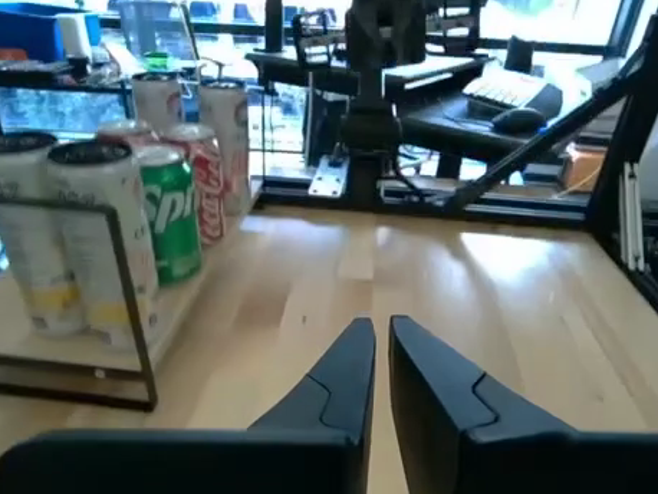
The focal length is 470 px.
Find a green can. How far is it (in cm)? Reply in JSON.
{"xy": [165, 175], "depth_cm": 39.4}
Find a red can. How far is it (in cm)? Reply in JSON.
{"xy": [191, 137], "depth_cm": 46.4}
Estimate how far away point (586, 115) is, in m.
0.63
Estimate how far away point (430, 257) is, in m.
0.61
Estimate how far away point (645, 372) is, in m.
0.45
